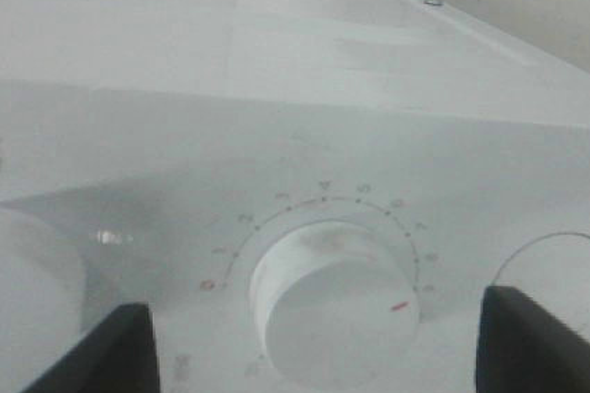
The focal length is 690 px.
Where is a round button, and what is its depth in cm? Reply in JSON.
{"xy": [332, 297], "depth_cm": 15.0}
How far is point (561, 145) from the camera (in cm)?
16.5
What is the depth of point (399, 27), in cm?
25.6
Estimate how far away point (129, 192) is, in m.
0.145
